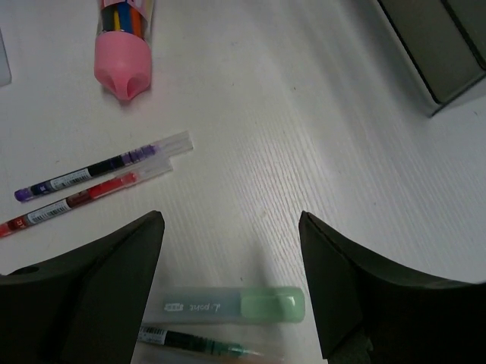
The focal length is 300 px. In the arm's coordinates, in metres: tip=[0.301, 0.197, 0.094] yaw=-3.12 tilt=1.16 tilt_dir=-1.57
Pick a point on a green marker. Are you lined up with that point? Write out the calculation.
Green marker: at (235, 305)
Spot straight below the gripper: (231, 236)
Offset right in the image ≈ 0.004 m
Offset up in the image ≈ -0.049 m
Image right, in the arm's axes = (cos(yaw), sin(yaw)) = (cos(-3.12), sin(-3.12)) = (-1.000, -0.022)
Image up, in the arm's axes = (-sin(yaw), cos(yaw)) = (0.022, -1.000)
Move = offset right × image right + offset up × image up = 0.004 × (-1.000, -0.022) + (-0.049) × (0.022, -1.000) = (-0.005, 0.049) m
Target = tip + move = (0.301, 0.197) + (-0.005, 0.049) = (0.296, 0.246) m
Distance to move = √((-0.005)² + 0.049²) = 0.049 m
Lined up (within 0.02 m)? 0.049 ≥ 0.02, so no
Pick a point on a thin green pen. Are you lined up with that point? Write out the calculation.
Thin green pen: at (197, 345)
Spot straight below the gripper: (231, 236)
Offset right in the image ≈ -0.022 m
Offset up in the image ≈ -0.076 m
Image right, in the arm's axes = (cos(yaw), sin(yaw)) = (cos(-3.12), sin(-3.12)) = (-1.000, -0.022)
Image up, in the arm's axes = (-sin(yaw), cos(yaw)) = (0.022, -1.000)
Move = offset right × image right + offset up × image up = -0.022 × (-1.000, -0.022) + (-0.076) × (0.022, -1.000) = (0.020, 0.076) m
Target = tip + move = (0.301, 0.197) + (0.020, 0.076) = (0.321, 0.273) m
Distance to move = √(0.020² + 0.076²) = 0.079 m
Lined up (within 0.02 m)? 0.079 ≥ 0.02, so no
